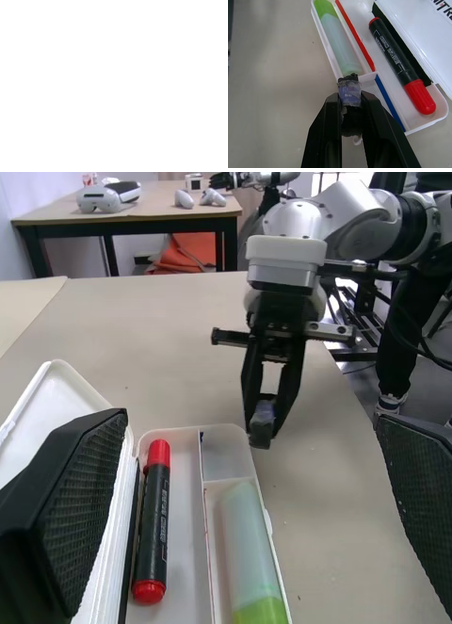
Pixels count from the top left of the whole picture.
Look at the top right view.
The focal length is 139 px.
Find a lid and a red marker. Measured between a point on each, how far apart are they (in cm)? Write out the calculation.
Lid: pixel (442, 7), depth ≈ 13.3 cm
Red marker: pixel (396, 63), depth ≈ 14.3 cm
Difference across the image ≈ 6.7 cm
Depth difference = 14.3 − 13.3 = 1.0 cm
Total distance = √(difference across the image² + depth difference²) = √(6.7² + 1.0²) = 6.8 cm
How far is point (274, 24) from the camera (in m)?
0.185
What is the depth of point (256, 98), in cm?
13.9
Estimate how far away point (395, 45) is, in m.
0.147
